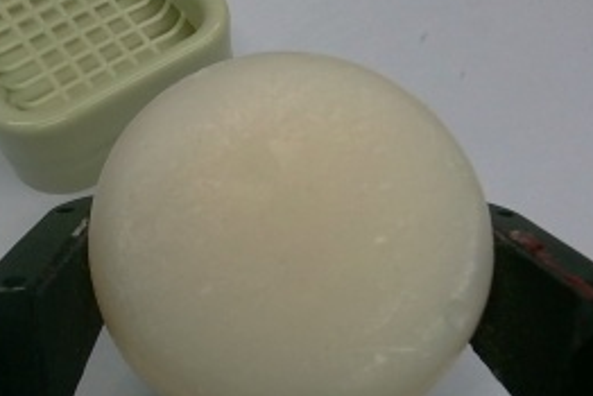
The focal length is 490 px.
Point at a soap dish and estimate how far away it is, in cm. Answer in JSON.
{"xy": [73, 16], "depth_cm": 17.7}
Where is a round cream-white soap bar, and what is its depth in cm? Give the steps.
Location: (290, 236)
Opposite edges: (91, 248), (492, 248)
Size in the image = 492 - 91 = 401 px
True size ~ 6.0 cm
Depth = focal length * true size / size in the image = 490 * 6.0 / 401 = 7.3 cm
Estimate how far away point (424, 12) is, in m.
0.20
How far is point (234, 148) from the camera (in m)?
0.07
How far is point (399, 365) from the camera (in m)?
0.07
